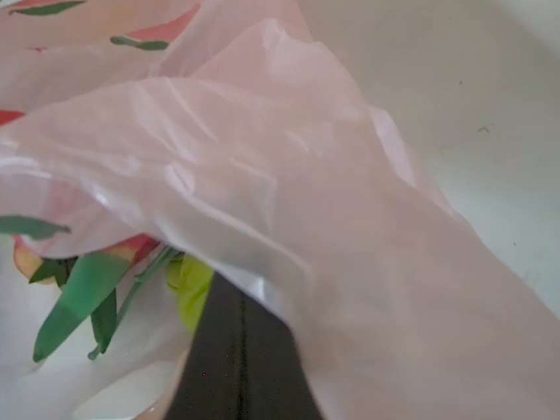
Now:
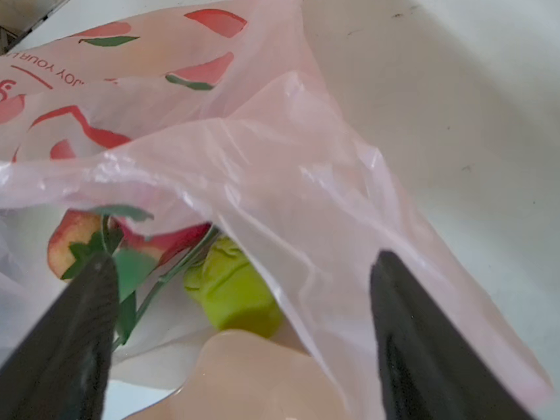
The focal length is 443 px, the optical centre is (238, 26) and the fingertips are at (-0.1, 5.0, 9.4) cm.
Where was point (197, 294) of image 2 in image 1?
[178, 296]
